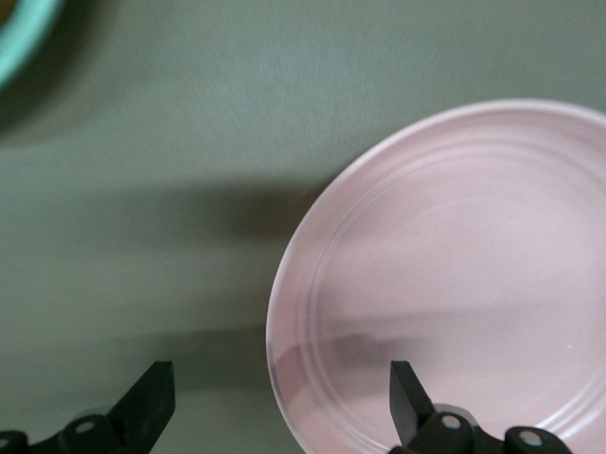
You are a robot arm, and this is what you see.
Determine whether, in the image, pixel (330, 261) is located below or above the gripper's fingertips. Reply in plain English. In the image, pixel (330, 261) is above the gripper's fingertips.
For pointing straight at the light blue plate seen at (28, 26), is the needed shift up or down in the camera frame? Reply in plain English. Up, as the camera sees it.
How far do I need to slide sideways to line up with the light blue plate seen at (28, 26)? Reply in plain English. That's 9.1 cm left.
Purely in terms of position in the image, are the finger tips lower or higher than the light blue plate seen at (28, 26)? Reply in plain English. In the image, the finger tips appear lower than the light blue plate seen at (28, 26).
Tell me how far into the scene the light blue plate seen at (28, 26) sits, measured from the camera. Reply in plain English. 13.3 cm, roughly.
